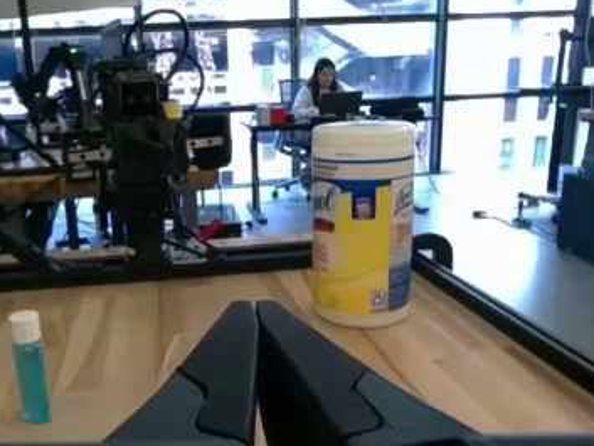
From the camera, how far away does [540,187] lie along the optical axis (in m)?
4.636

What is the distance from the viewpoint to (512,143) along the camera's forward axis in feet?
17.062

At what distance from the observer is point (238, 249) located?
0.808 meters

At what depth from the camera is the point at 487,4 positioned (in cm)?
492.0

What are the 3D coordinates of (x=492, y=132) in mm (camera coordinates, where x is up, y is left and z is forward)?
(794, -1680, 5140)

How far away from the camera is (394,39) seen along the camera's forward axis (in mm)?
4829

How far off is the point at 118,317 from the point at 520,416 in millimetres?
413

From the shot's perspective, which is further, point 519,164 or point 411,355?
point 519,164

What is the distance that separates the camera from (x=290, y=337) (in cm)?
8.8

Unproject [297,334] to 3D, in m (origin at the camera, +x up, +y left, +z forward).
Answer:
(-0.018, 0.000, 0.090)

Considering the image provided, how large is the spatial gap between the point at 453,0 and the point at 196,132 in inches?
188.98

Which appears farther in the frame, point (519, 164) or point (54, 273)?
point (519, 164)

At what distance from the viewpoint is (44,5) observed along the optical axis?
4094 mm

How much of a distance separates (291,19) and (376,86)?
3.016ft

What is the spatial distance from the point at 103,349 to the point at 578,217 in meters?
3.387

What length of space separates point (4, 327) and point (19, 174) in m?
1.240

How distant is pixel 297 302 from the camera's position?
66.4 centimetres

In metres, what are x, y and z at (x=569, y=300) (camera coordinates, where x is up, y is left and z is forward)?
(-0.372, -1.279, 2.822)

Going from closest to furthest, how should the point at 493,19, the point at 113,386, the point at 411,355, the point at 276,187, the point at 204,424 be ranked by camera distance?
the point at 204,424
the point at 113,386
the point at 411,355
the point at 276,187
the point at 493,19

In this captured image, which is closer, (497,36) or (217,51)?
(217,51)

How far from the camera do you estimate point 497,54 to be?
501.4 centimetres

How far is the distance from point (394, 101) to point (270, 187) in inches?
51.62

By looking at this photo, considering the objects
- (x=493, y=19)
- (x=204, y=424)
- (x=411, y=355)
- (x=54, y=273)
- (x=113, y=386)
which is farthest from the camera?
(x=493, y=19)
